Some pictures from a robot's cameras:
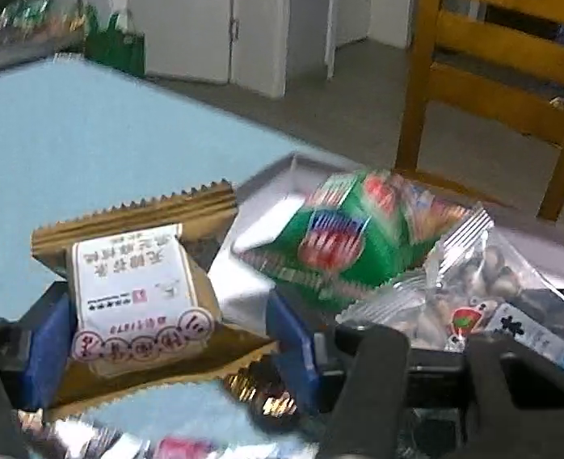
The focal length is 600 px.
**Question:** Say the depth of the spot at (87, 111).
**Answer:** 0.628 metres

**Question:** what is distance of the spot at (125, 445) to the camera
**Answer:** 0.292 metres

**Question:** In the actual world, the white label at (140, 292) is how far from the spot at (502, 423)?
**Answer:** 0.093 metres

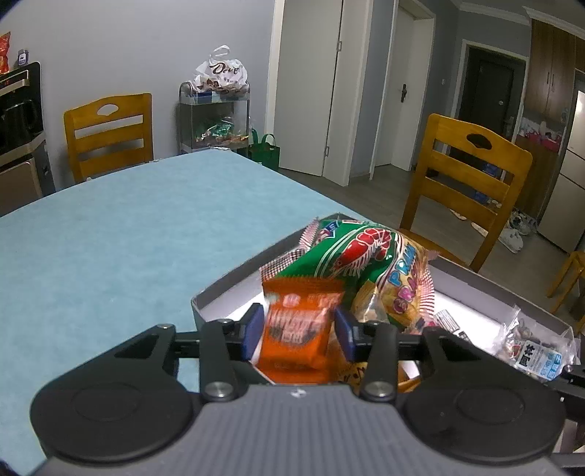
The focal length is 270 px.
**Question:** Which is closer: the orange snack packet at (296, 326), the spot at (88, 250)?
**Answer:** the orange snack packet at (296, 326)

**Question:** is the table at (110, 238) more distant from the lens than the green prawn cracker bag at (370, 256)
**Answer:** yes

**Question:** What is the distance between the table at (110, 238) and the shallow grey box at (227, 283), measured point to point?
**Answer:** 0.206 metres

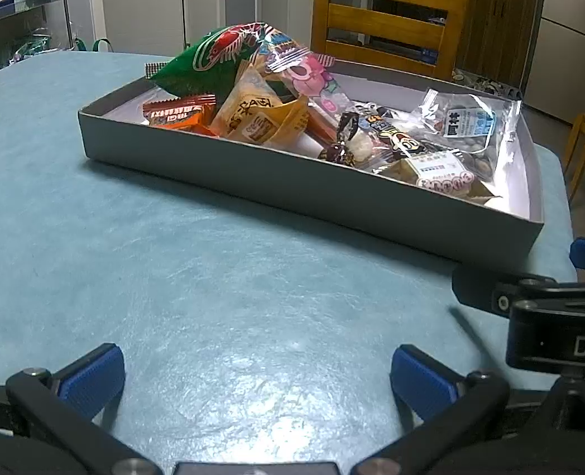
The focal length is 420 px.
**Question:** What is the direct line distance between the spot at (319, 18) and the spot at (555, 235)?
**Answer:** 1.031 metres

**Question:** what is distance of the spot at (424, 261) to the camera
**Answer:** 0.213 metres

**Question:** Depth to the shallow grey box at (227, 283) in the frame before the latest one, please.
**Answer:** 0.208 metres

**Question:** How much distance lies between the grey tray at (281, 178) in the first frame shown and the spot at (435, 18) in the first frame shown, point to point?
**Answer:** 0.836 metres

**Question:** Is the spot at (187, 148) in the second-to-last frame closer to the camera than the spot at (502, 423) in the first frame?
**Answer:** no

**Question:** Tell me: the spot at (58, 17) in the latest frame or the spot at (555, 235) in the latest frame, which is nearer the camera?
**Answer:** the spot at (555, 235) in the latest frame

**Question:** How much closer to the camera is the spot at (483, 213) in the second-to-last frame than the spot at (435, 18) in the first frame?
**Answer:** 0.361 metres

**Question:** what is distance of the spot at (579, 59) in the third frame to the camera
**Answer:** 2.418 metres

